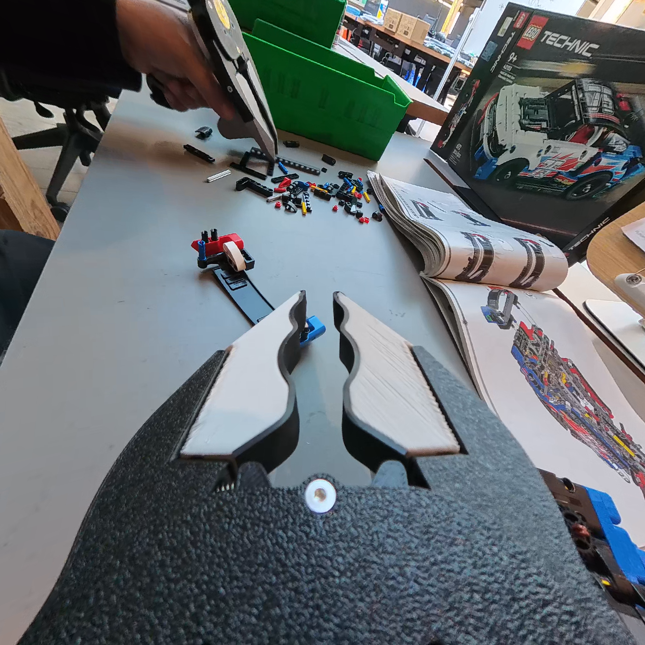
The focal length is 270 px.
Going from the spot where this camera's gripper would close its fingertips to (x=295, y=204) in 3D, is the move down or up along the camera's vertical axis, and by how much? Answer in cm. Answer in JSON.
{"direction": "up", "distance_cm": 13.2}

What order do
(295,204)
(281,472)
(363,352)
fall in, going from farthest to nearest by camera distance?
(295,204) > (281,472) > (363,352)

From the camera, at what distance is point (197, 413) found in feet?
0.236

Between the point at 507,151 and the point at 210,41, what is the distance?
0.540m

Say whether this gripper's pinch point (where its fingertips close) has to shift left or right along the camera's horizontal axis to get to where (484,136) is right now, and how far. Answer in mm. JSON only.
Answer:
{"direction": "right", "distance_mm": 343}

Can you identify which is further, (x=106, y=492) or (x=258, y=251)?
(x=258, y=251)

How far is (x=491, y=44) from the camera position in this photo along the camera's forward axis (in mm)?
551

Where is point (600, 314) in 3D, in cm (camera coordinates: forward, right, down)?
(39.4, 40.5, -1.1)

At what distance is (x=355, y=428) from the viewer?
7.1 cm

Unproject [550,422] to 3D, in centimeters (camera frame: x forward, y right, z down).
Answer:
(23.6, 19.9, 8.7)

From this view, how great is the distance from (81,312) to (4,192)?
86.6cm

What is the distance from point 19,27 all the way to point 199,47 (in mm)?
154

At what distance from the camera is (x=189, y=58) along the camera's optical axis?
0.894ft

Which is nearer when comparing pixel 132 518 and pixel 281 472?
pixel 132 518

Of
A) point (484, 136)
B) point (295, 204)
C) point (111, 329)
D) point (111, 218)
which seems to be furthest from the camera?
point (484, 136)

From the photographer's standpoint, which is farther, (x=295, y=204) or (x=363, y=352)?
(x=295, y=204)

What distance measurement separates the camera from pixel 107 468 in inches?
5.22

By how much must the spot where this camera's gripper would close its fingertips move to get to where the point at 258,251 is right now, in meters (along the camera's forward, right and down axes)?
(0.111, -0.062, -0.056)

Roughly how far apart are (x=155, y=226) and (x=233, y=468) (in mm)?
253

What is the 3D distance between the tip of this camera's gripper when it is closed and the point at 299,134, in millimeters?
466

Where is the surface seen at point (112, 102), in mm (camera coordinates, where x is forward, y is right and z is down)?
(1501, -1163, -1219)

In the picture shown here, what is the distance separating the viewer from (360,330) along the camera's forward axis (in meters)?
0.106

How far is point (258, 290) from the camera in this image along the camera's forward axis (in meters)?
0.229

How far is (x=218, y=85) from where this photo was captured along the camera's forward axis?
29.7 cm

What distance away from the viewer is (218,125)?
34.4cm

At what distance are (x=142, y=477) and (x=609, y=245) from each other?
0.504 meters

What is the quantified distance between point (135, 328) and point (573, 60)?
0.710m
